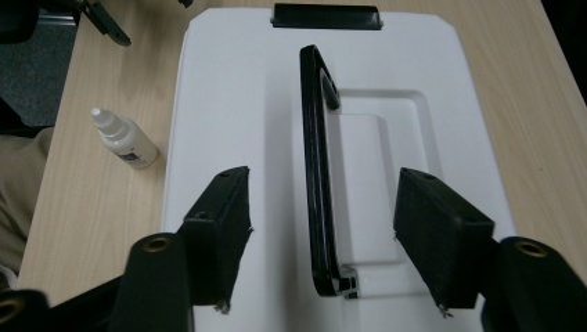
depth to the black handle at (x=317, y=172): 12 cm
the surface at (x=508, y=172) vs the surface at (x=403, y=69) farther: the surface at (x=508, y=172)
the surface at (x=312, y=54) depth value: 14 cm
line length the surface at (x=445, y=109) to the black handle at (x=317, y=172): 11 cm
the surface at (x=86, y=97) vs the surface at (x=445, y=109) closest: the surface at (x=445, y=109)
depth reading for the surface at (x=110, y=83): 32 cm
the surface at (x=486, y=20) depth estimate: 39 cm
